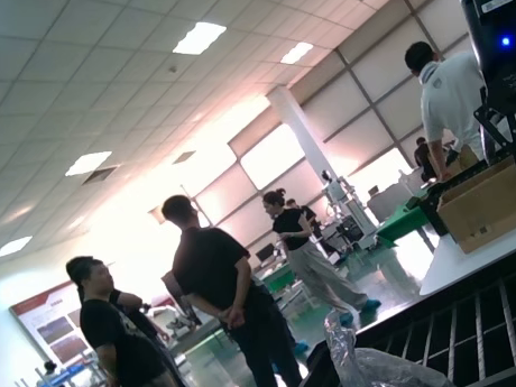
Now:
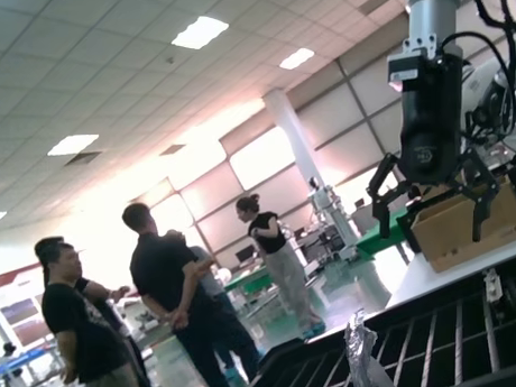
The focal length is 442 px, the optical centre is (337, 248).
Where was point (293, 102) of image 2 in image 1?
[297, 97]
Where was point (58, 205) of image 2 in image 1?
[80, 224]
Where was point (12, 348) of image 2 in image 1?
[53, 366]
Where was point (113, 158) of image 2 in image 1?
[128, 172]
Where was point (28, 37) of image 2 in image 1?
[35, 63]
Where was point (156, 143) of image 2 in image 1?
[167, 152]
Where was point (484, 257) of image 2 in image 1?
[513, 233]
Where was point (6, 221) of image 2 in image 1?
[32, 244]
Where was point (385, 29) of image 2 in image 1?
[382, 12]
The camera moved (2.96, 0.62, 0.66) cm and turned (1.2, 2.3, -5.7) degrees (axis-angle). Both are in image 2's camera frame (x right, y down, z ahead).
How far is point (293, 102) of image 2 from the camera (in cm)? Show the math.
Same point in image 1: (297, 97)
Lens distortion: small
Without the rotation = (297, 97) rotated by (-1.2, -2.3, 5.7) degrees = (294, 103)
Parallax in x = 294 - 293 = 1 px, too small to triangulate
Depth ≈ 737.8 cm
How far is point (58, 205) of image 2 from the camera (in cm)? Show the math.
Same point in image 1: (80, 224)
Lens distortion: small
Without the rotation = (80, 224) rotated by (-1.2, -2.3, 5.7) degrees = (59, 206)
Parallax in x = 59 - 58 = 1 px, too small to triangulate
Depth ≈ 662.3 cm
